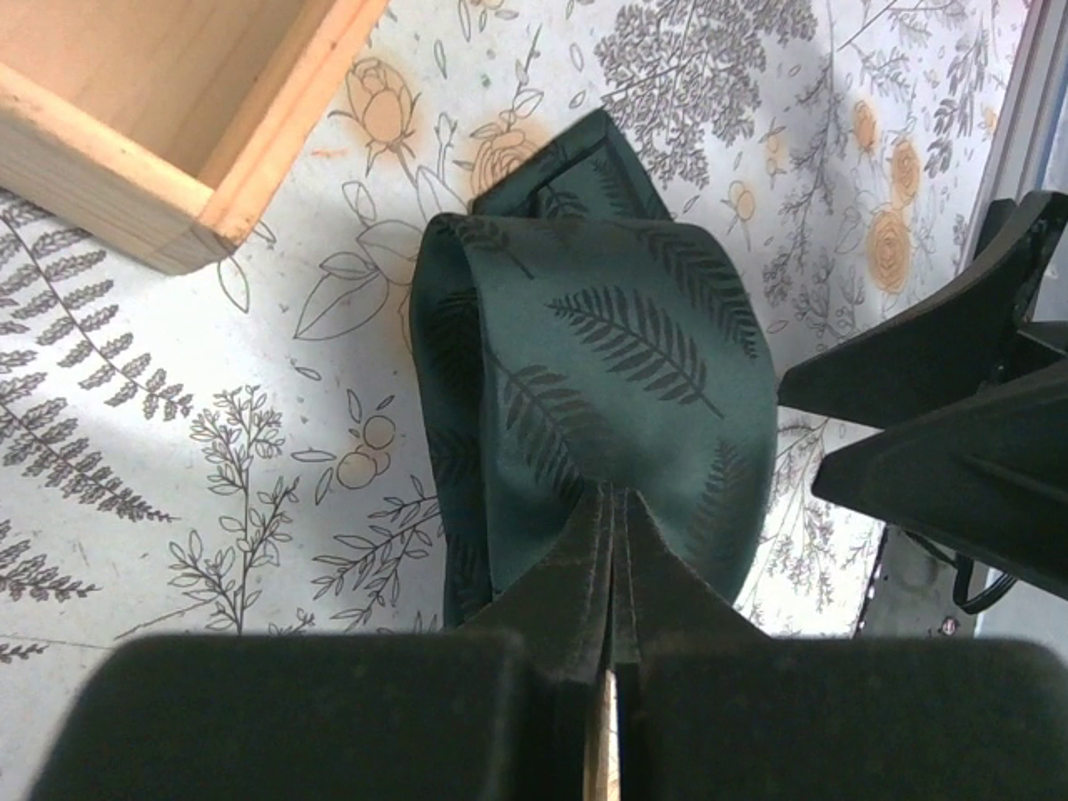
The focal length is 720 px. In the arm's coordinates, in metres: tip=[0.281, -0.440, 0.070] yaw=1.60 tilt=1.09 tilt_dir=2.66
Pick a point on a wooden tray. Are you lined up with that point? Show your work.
Wooden tray: pixel (130, 107)
Where the gripper would land if lowered vertically: (471, 479)
Error right in the picture: about -0.078 m
Error up in the picture: about 0.076 m
Picture right, in the arm's axes = (cos(yaw), sin(yaw)) = (cos(1.60), sin(1.60)) = (-0.029, 1.000)
Picture up, in the arm's axes = (-sin(yaw), cos(yaw)) = (-1.000, -0.029)
Move = error right * picture right + error up * picture up = -0.078 * (-0.029, 1.000) + 0.076 * (-1.000, -0.029) = (-0.074, -0.080) m
Goal = tip + move = (0.281, -0.440) + (-0.074, -0.080) = (0.207, -0.520) m
Length of the move = sqrt((-0.074)^2 + (-0.080)^2) = 0.109 m
Lined up (within 0.02 m)? 0.109 >= 0.02, so no
